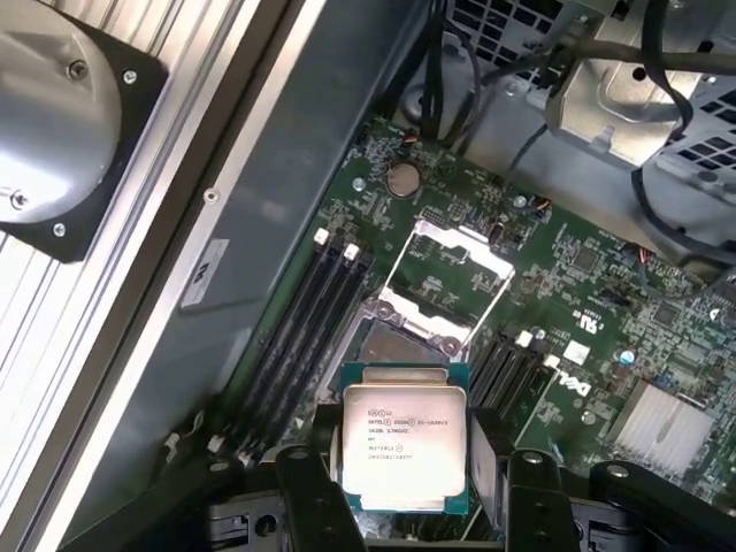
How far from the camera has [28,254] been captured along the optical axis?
0.334 m

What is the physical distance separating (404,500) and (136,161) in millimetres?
295

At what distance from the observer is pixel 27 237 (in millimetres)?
322

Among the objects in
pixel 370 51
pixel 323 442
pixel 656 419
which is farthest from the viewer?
pixel 656 419

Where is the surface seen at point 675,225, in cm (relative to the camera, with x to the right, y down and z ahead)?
(19.5, -3.5, 28.6)

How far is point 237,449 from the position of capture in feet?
0.939

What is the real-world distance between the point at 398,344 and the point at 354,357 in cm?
2.9

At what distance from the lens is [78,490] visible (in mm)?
149

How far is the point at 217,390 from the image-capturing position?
11.58 inches

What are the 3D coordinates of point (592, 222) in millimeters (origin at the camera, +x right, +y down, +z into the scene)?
(144, -38, 290)

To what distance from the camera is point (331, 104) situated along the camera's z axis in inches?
8.55

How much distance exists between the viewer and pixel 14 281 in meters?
0.335

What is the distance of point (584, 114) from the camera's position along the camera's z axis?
0.645 feet

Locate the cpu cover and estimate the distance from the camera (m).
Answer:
[466,246], 0.280 m

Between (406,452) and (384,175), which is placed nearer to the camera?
(406,452)

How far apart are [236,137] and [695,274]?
28.9cm

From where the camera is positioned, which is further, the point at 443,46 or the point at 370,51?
the point at 443,46

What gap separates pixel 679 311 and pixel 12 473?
479 millimetres
